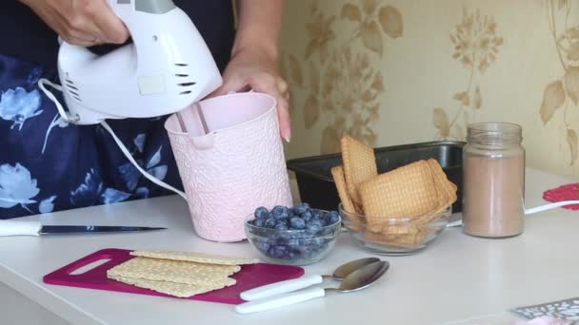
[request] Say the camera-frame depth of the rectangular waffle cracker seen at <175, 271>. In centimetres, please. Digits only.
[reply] 163.9
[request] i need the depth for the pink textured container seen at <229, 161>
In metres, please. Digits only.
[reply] 1.747
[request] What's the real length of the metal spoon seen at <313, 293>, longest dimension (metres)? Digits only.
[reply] 0.168
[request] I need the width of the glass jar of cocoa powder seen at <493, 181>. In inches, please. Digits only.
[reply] 2.8
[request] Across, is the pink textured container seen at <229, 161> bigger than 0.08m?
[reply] yes
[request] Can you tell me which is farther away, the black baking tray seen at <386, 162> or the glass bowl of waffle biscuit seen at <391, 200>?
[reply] black baking tray
